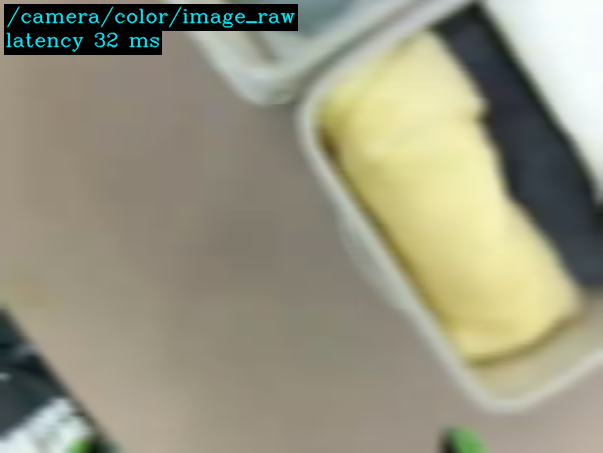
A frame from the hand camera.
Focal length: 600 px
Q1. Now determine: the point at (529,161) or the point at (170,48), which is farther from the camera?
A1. the point at (170,48)

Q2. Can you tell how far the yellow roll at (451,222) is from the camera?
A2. 336mm

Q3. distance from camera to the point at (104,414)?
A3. 477mm

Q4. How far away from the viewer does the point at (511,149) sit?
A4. 351mm

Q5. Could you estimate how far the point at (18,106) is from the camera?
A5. 432mm

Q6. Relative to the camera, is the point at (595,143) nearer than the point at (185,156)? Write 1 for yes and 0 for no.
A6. 1

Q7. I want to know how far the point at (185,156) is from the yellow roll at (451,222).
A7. 204mm

